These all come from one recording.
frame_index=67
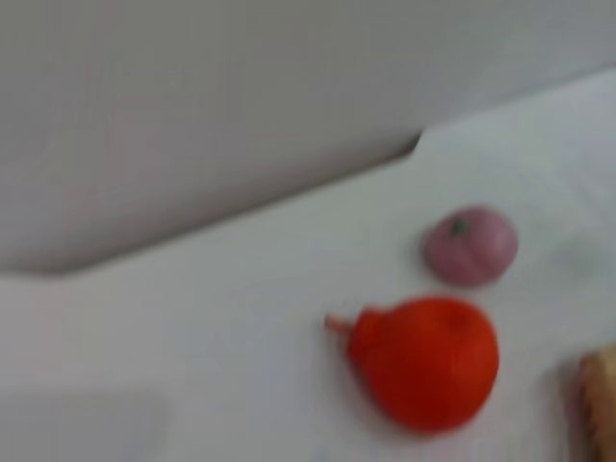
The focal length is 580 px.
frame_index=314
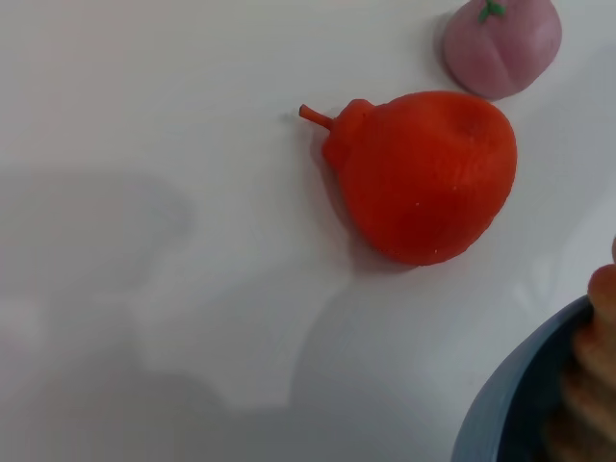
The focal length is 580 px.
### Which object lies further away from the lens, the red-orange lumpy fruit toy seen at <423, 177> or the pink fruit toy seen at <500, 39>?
The pink fruit toy.

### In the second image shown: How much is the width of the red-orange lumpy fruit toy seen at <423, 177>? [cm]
Approximately 8.1 cm.

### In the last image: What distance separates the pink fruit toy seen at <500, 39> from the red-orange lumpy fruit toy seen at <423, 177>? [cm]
Approximately 13.0 cm.

